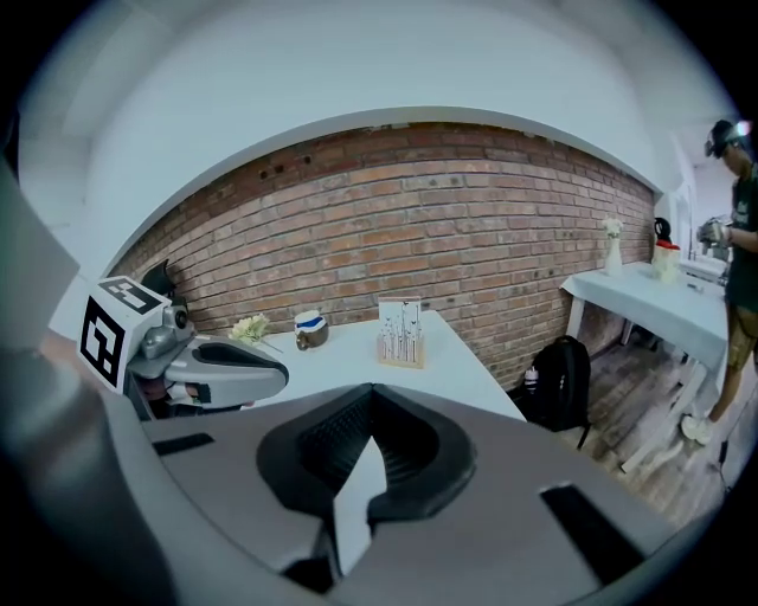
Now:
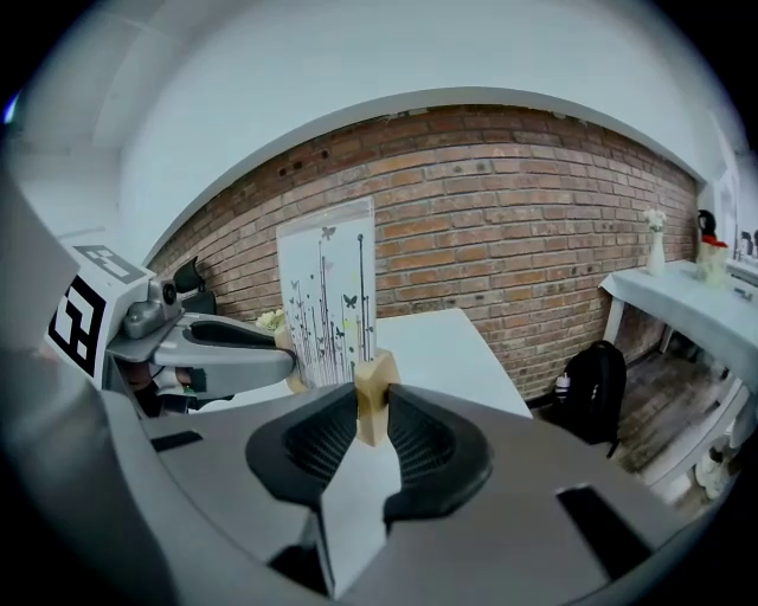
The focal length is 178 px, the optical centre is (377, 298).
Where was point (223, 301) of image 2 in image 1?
[194, 307]
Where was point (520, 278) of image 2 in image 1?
[487, 282]
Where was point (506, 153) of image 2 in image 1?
[477, 168]
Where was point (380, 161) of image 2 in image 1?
[361, 171]
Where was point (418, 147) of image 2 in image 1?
[398, 159]
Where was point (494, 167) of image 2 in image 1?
[466, 181]
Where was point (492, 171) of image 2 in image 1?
[464, 184]
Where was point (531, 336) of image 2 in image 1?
[499, 334]
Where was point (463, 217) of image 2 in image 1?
[437, 226]
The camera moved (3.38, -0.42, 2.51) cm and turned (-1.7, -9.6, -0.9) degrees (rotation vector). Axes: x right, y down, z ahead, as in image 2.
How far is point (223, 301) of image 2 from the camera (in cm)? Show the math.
Match in image 1: (194, 307)
Lens distortion: too large to triangulate
Depth ~ 86.6 cm
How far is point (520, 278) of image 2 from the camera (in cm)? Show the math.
Match in image 1: (487, 282)
Lens distortion: too large to triangulate
Depth ~ 57.1 cm
